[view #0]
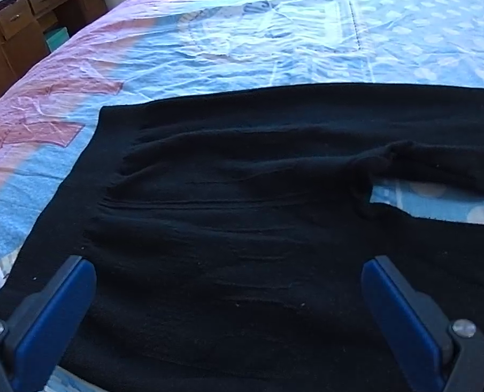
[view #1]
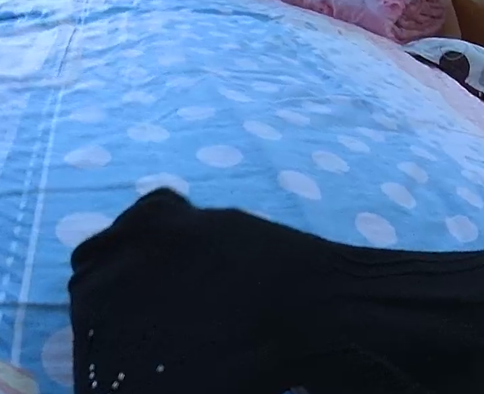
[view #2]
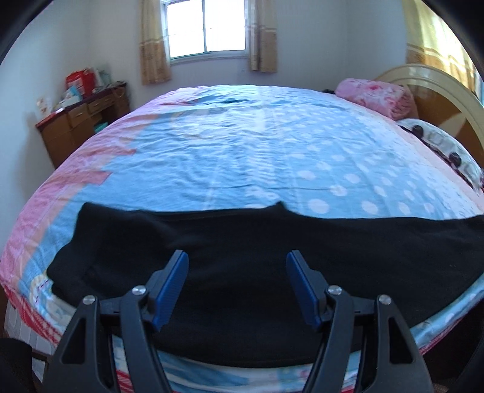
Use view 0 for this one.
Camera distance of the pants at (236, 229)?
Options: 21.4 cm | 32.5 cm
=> 21.4 cm
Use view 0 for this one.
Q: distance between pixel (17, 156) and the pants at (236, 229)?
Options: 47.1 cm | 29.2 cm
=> 29.2 cm
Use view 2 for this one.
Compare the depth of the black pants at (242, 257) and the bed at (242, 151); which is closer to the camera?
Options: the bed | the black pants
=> the black pants
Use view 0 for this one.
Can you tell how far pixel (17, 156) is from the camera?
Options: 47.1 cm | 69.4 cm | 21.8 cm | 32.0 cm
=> 32.0 cm
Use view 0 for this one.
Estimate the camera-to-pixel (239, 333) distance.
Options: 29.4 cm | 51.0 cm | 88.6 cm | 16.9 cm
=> 16.9 cm
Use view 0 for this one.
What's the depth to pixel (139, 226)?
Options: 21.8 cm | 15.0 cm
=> 21.8 cm
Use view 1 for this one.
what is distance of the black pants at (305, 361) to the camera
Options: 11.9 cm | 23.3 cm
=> 11.9 cm
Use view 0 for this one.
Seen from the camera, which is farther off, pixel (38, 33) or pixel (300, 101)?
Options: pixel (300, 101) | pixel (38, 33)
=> pixel (38, 33)
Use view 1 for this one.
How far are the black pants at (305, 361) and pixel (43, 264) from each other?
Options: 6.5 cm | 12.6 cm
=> 12.6 cm
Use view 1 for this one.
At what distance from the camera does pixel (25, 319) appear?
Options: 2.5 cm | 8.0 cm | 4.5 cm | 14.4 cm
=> 14.4 cm
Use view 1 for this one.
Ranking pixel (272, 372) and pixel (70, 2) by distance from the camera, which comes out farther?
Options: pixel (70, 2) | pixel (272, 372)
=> pixel (70, 2)
